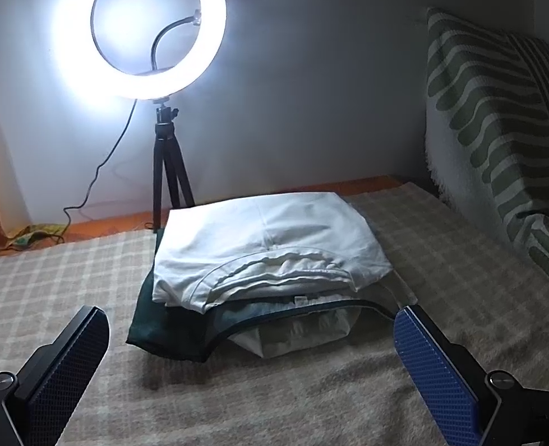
Between the spot at pixel <212, 428> and the green-striped pillow at <511, 128>, what's closest to the camera? Use a full sentence.
Answer: Comparing the spot at pixel <212, 428> and the green-striped pillow at <511, 128>, the smaller distance from the camera belongs to the spot at pixel <212, 428>.
Work out how far the white garment at <270, 245> is from the camera's viewpoint. Use a full sentence.
Answer: The white garment at <270, 245> has a depth from the camera of 40.3 centimetres.
Out of the spot at pixel <207, 7> and the spot at pixel <257, 302>, which one is the farther away? Use a full sentence.
Answer: Given the spot at pixel <207, 7> and the spot at pixel <257, 302>, the farther one from the lens is the spot at pixel <207, 7>.
Say which is more distant from the camera: the spot at pixel <381, 360> or the spot at pixel <413, 322>. Use a full sentence.
Answer: Of the spot at pixel <381, 360> and the spot at pixel <413, 322>, the one farther from the camera is the spot at pixel <381, 360>.
Please tell me the depth of the spot at pixel <339, 432> as seen from the camera. Use a full sentence.
Answer: The camera sees the spot at pixel <339, 432> at a depth of 25.8 centimetres.
Checking: how far is the spot at pixel <287, 233> from my camera right now? Tell me briefly.
Answer: The depth of the spot at pixel <287, 233> is 41.8 centimetres.
